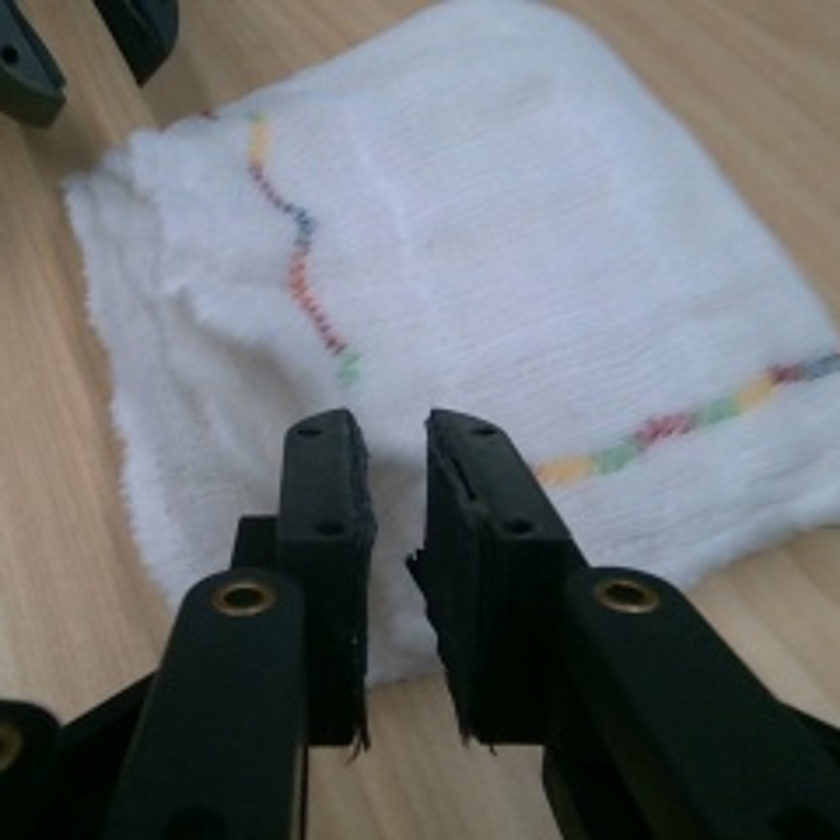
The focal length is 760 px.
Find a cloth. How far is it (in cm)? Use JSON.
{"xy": [446, 232], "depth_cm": 15.4}
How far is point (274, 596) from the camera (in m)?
0.068
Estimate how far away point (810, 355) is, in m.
0.150
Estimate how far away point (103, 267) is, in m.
0.160
